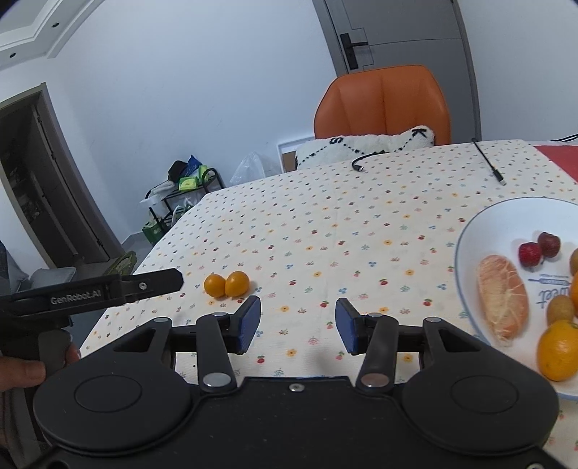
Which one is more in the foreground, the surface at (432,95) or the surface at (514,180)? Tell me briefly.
Should be the surface at (514,180).

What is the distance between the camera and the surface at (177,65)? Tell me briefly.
It's roughly 58.0 inches from the lens.

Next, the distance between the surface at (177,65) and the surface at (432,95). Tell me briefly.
~66.5 inches

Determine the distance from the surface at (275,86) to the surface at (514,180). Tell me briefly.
Roughly 61.9 inches.

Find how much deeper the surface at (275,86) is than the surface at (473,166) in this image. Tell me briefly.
About 46.1 inches.

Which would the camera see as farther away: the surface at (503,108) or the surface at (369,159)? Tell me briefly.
The surface at (503,108) is more distant.

